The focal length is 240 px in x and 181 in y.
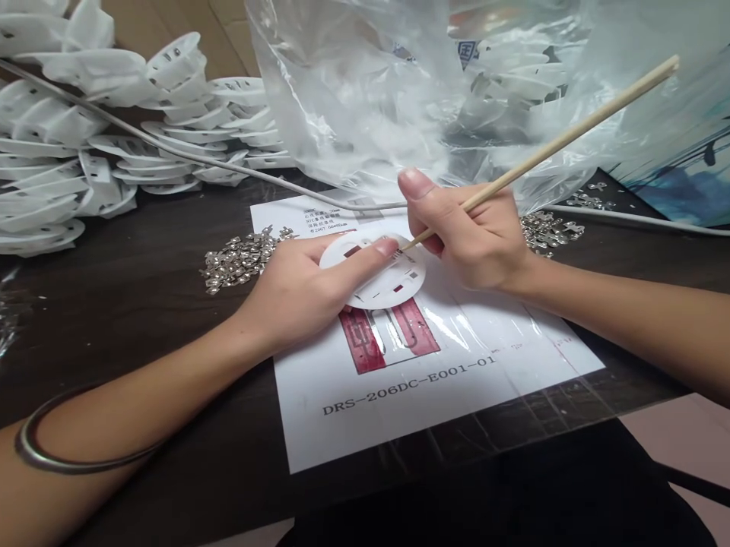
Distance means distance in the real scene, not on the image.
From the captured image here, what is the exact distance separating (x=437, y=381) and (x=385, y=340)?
48 mm

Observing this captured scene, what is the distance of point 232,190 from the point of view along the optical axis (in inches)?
11.91

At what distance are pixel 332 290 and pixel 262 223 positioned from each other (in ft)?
0.58

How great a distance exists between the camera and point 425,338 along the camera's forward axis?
0.17 meters

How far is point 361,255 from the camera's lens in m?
0.14

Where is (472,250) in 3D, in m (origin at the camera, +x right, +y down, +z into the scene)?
(0.052, -0.015, 0.110)

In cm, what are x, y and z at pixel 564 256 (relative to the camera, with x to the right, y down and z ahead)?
(17.8, -2.1, 19.5)

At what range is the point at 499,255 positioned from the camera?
0.11 m

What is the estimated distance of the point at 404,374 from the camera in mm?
159

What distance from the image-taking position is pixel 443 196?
0.10m

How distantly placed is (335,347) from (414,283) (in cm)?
8.4

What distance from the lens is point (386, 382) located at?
0.517 ft

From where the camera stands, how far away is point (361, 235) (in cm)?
15.6

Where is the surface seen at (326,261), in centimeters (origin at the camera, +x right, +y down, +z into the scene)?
(-2.4, -1.0, 15.3)

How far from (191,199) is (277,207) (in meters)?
0.11

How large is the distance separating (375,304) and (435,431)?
0.10 metres

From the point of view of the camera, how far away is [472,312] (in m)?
0.17
